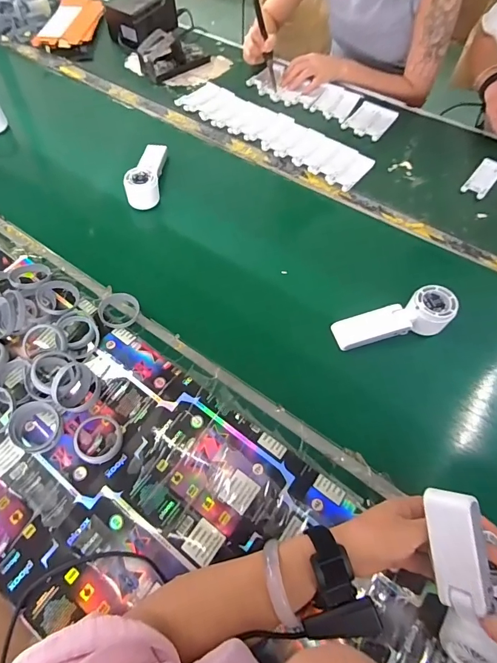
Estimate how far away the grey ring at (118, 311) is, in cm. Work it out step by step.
Endpoints: (97, 311), (140, 311)
Actual span ≈ 6.4 cm
Span in the image = 140 - 97 = 43 px
Focal length ≈ 390 px
Distance = focal length · actual span / span in the image = 390 · 6.4 / 43 = 58.0 cm
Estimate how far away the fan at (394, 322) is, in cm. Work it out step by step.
Endpoints: (338, 347), (458, 299)
Actual span ≈ 18.6 cm
Span in the image = √((458 - 338)² + (347 - 299)²) = 129 px
Distance = focal length · actual span / span in the image = 390 · 18.6 / 129 = 56.2 cm
